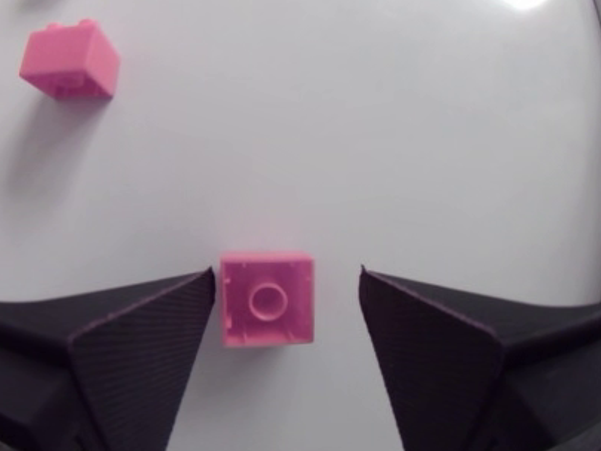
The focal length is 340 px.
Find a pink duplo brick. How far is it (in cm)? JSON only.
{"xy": [264, 276], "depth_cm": 10.9}
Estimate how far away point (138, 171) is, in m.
0.125
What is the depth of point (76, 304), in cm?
5.4
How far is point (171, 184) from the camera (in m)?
0.127
